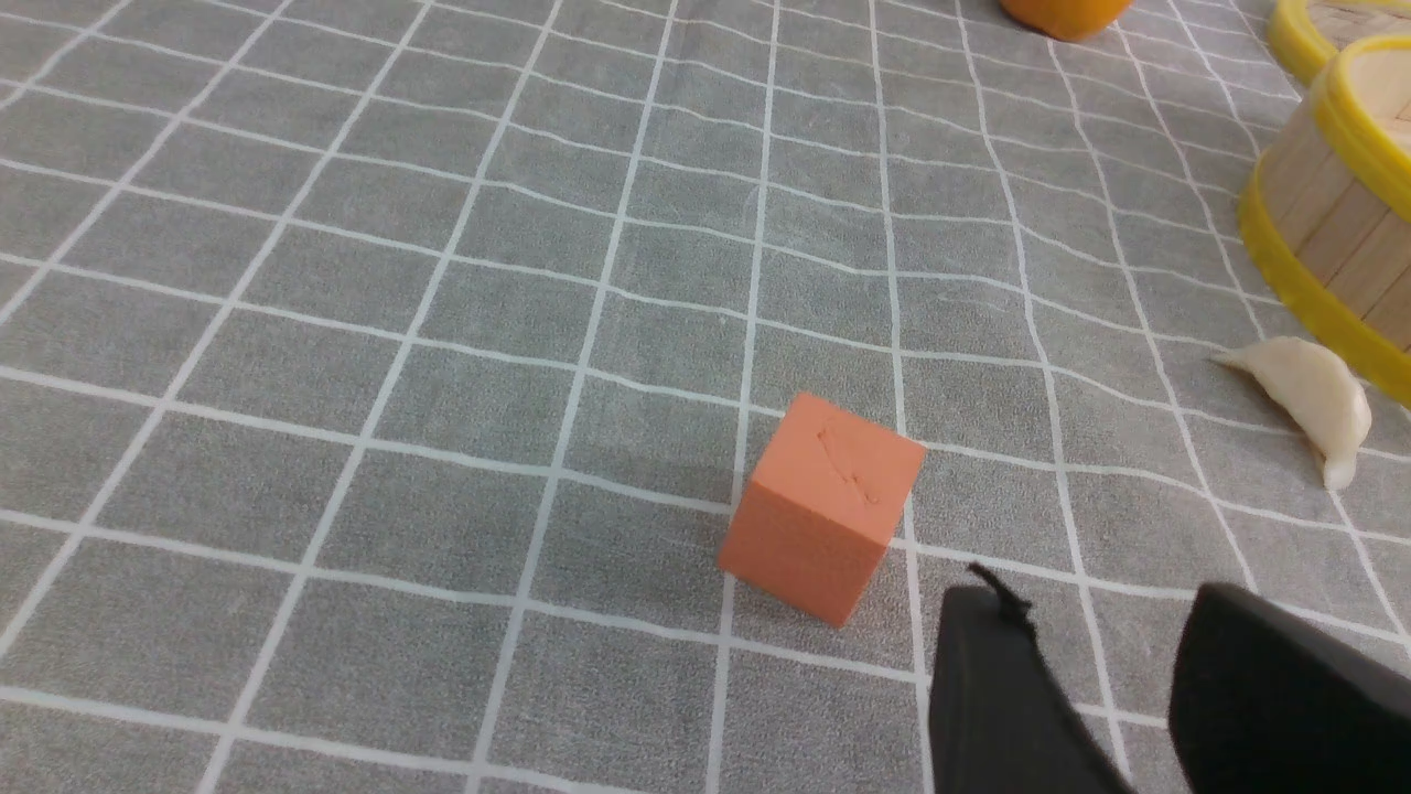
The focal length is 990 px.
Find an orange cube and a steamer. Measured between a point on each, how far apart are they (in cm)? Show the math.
Orange cube: pixel (826, 511), depth ~ 22.2 cm
Steamer: pixel (1339, 210), depth ~ 37.8 cm
Offset across the image ~ 23.4 cm
Depth offset = 37.8 - 22.2 = 15.6 cm
Distance = sqrt(offset across the image**2 + depth offset**2) = sqrt(23.4**2 + 15.6**2) = 28.1 cm
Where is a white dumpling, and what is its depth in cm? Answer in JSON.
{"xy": [1312, 399], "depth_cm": 34.1}
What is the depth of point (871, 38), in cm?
48.1
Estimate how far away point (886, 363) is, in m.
0.324
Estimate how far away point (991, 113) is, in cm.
45.6
